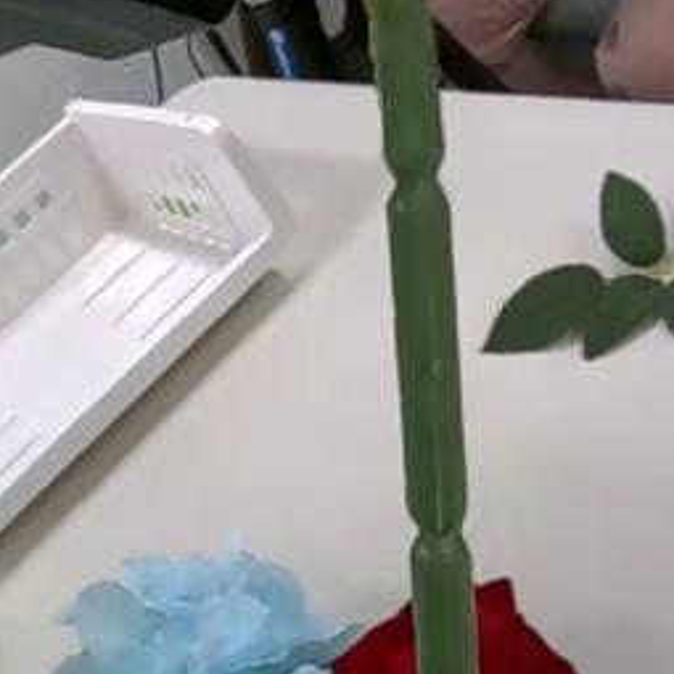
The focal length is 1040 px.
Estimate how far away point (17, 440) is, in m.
0.775
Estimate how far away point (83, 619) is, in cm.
41.3
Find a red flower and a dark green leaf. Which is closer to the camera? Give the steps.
Red flower: pixel (379, 672), depth: about 39.5 cm
Dark green leaf: pixel (551, 307), depth: about 56.8 cm
Depths: 39.5 < 56.8
Answer: red flower
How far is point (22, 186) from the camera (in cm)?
91.3
